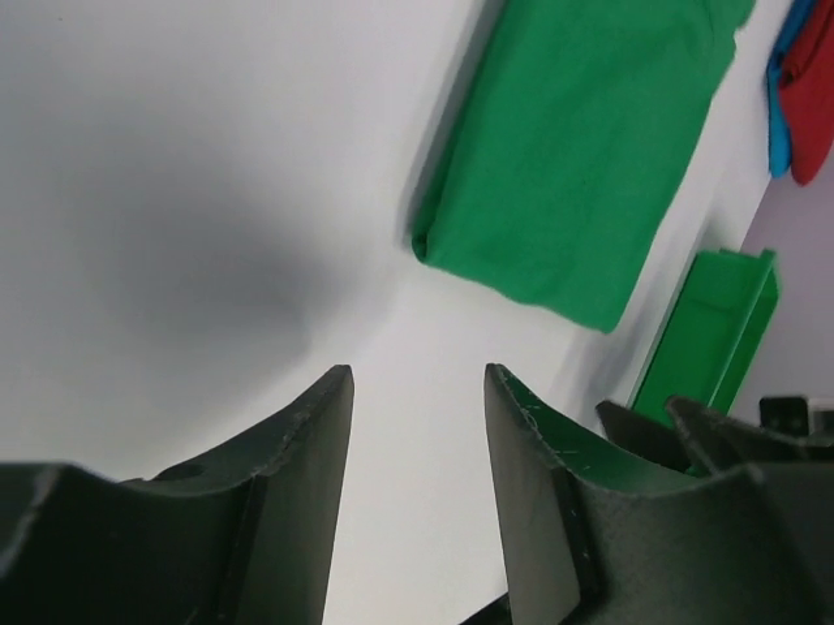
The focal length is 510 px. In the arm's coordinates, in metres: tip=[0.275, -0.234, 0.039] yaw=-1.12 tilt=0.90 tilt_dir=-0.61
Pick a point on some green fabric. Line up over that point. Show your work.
Green fabric: at (560, 172)
Going straight down, the gripper lands at: (349, 335)
Offset right in the image ≈ 0.107 m
Offset up in the image ≈ 0.036 m
Image right, in the arm's axes = (cos(yaw), sin(yaw)) = (cos(-1.12), sin(-1.12)) = (0.436, -0.900)
Image up, in the arm's axes = (-sin(yaw), cos(yaw)) = (0.900, 0.436)
Move = offset right * image right + offset up * image up = 0.107 * (0.436, -0.900) + 0.036 * (0.900, 0.436) = (0.079, -0.081) m
Goal = tip + move = (0.275, -0.234) + (0.079, -0.081) = (0.354, -0.315) m
Length of the move = sqrt(0.079^2 + (-0.081)^2) = 0.113 m
Lined up to begin with (within 0.02 m)? 0.113 >= 0.02, so no
